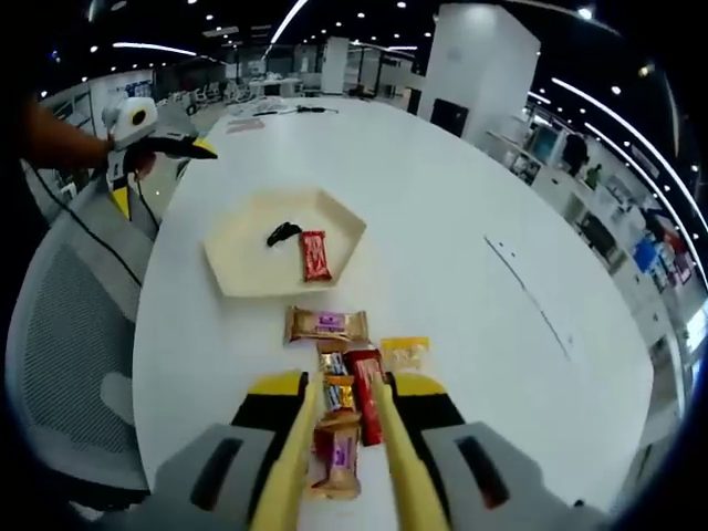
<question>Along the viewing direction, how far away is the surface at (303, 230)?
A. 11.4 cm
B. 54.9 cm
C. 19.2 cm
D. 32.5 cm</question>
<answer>D. 32.5 cm</answer>
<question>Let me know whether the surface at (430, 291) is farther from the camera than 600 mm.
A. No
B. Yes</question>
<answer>A. No</answer>
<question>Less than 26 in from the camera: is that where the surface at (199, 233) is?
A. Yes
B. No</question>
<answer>A. Yes</answer>
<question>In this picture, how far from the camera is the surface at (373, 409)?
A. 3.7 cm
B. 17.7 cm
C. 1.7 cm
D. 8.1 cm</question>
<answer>B. 17.7 cm</answer>
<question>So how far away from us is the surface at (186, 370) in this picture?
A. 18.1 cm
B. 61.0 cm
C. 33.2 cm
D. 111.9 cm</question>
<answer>A. 18.1 cm</answer>
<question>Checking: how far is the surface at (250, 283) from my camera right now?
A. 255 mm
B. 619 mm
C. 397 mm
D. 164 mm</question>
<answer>A. 255 mm</answer>
